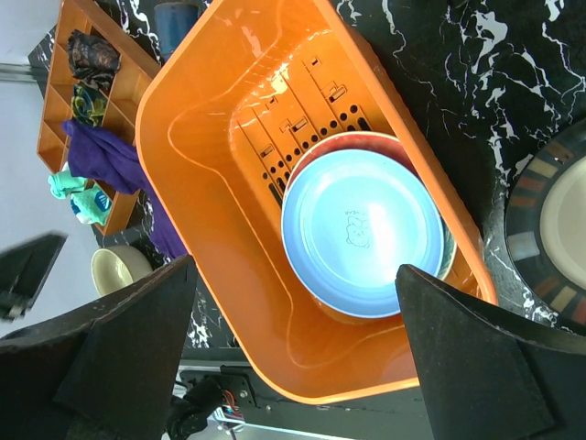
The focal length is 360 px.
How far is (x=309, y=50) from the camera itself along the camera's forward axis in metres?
0.431

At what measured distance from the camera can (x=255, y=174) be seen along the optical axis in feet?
1.717

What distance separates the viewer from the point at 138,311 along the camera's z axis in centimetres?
9.7

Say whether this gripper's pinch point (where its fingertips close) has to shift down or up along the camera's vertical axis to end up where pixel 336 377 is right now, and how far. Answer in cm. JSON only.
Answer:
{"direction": "down", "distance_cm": 14.8}

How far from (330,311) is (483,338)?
1.444 ft

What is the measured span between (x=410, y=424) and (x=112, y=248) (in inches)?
24.57

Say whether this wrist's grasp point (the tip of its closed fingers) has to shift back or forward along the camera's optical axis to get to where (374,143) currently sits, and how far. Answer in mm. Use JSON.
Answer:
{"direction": "forward", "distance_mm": 239}

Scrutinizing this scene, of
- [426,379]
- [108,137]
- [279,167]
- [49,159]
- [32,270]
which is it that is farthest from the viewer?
[49,159]

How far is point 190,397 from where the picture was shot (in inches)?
26.66

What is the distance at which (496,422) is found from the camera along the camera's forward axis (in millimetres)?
75

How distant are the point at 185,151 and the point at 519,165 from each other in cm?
39.0

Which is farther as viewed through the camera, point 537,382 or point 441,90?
point 441,90

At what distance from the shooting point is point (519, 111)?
1.183 ft

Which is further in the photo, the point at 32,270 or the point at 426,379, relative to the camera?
the point at 32,270

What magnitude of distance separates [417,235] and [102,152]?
0.532 m

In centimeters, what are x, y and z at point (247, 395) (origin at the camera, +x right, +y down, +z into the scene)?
(-9.4, 33.0, 68.6)

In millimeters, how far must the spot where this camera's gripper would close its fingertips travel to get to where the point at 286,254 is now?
322

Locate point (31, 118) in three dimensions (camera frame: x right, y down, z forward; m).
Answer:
(-0.611, -0.242, 0.817)

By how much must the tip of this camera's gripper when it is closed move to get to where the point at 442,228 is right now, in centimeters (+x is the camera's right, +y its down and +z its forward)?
(15.0, -1.5, 21.4)

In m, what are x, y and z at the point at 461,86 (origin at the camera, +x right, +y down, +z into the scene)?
(0.176, -0.147, 0.382)

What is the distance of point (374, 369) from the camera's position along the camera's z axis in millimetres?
365

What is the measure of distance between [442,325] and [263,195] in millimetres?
439

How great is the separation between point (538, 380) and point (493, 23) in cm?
40.0

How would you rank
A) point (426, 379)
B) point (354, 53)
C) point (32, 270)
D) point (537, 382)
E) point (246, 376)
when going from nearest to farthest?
1. point (537, 382)
2. point (426, 379)
3. point (354, 53)
4. point (32, 270)
5. point (246, 376)

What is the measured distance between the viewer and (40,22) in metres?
0.693

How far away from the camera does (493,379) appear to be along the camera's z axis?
0.249 feet
